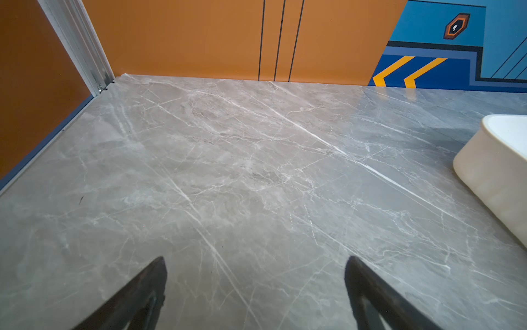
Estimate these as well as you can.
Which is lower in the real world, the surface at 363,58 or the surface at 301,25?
surface at 363,58
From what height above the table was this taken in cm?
17.4
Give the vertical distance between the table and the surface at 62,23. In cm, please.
8.3
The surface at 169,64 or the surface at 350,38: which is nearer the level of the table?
surface at 169,64
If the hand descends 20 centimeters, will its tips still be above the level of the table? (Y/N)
N
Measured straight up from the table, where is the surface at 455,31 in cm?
11.0
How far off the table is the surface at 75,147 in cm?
0.0
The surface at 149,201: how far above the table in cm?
0.0
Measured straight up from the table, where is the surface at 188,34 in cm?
7.1
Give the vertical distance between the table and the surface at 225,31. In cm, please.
7.9
